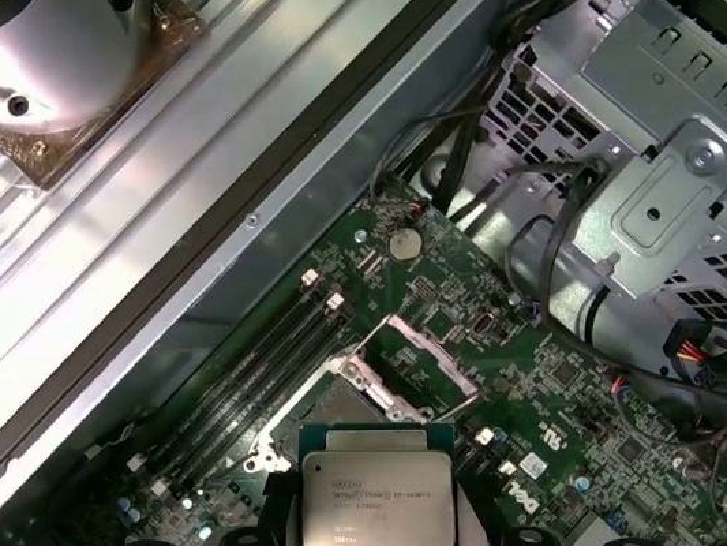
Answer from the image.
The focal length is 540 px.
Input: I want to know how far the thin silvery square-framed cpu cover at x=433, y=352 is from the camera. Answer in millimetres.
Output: Approximately 326mm.
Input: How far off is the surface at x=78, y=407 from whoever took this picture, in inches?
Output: About 6.9in.
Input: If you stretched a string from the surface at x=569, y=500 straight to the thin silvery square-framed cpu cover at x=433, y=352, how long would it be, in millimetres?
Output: I get 117mm.
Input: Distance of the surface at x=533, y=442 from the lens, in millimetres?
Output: Approximately 321mm.
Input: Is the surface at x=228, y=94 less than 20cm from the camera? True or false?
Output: False.
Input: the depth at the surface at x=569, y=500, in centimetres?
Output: It's about 31.7cm away.
